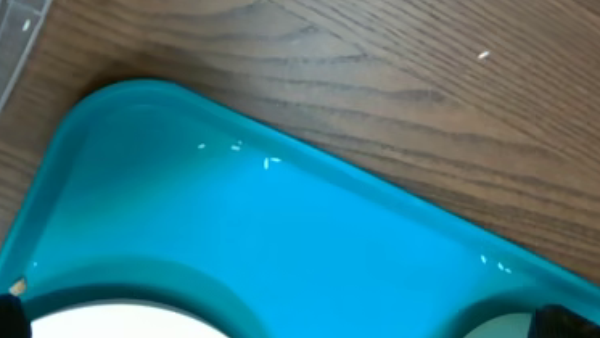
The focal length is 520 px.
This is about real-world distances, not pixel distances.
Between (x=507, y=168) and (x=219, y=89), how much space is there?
0.592 feet

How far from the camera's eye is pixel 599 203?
0.344m

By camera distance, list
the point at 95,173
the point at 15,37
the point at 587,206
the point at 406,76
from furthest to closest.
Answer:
1. the point at 587,206
2. the point at 406,76
3. the point at 95,173
4. the point at 15,37

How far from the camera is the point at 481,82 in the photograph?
30.3 centimetres

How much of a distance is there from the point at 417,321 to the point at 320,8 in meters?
0.202

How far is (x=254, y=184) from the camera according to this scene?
0.949ft

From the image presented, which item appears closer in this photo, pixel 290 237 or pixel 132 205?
pixel 132 205

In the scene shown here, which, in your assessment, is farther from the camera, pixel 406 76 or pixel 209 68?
pixel 406 76

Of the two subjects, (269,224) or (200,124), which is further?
(269,224)

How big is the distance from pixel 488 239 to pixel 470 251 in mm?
14

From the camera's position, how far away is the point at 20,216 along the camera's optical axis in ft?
0.835

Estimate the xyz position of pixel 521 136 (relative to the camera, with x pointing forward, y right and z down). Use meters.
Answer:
(0.318, 0.133, -0.020)

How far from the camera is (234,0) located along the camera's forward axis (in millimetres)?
262

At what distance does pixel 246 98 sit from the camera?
0.278m

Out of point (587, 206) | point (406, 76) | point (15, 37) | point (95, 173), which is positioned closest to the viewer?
point (15, 37)

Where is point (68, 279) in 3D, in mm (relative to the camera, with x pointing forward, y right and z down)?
(282, -126, 60)

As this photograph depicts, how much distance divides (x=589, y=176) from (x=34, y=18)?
333mm

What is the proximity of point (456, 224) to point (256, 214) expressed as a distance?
0.392 feet

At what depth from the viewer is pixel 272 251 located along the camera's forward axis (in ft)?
0.996

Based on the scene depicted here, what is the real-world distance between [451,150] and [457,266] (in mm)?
75

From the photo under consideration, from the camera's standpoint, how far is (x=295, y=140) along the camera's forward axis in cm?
28.1

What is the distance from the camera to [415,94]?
0.974 feet

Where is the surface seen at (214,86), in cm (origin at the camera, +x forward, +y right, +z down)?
(27.2, -4.5, -4.4)
